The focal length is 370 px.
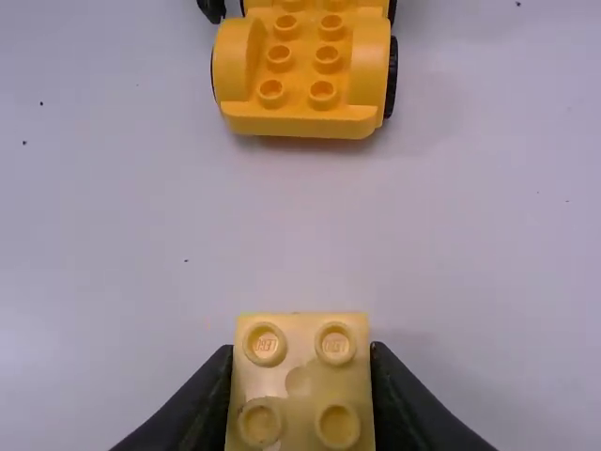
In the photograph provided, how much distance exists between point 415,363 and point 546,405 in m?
0.03

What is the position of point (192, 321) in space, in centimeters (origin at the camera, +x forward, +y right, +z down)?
(11.0, -3.3, 2.8)

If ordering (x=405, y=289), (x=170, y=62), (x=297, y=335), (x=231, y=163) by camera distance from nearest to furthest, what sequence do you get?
(x=297, y=335) → (x=405, y=289) → (x=231, y=163) → (x=170, y=62)

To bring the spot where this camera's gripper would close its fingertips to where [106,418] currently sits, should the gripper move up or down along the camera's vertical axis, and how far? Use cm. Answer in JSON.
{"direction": "down", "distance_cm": 1.7}

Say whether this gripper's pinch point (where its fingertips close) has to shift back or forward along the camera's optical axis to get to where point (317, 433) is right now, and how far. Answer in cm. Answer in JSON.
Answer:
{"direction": "back", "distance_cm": 1.8}

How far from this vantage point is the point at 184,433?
2.25 inches

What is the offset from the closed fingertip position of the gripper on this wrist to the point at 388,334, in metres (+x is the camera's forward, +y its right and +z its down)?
(0.009, 0.024, -0.005)

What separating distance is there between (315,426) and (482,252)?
71mm

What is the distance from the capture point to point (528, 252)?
4.34 inches

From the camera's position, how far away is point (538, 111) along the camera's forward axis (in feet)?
0.43

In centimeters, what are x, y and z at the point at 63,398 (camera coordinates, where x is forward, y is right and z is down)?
(10.4, -6.8, 4.8)

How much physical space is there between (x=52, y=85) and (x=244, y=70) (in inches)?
4.00

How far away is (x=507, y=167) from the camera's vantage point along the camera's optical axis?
0.404 ft

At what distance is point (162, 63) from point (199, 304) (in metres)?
0.11

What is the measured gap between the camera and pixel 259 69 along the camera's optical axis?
12.2 cm

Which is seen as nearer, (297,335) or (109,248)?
(297,335)

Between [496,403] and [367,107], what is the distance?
91mm

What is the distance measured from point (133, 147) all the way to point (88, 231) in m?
0.04

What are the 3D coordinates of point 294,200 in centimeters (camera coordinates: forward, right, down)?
(12.5, -0.2, -1.0)

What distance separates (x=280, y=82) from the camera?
11.6cm

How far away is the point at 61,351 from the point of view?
0.11m

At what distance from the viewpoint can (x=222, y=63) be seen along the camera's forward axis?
117 millimetres

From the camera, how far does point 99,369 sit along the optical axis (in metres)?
0.11

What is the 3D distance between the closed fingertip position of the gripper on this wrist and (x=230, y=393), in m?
0.02

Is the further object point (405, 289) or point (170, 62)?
point (170, 62)

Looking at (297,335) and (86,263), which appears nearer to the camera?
(297,335)

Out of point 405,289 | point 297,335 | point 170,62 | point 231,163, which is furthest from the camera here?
point 170,62
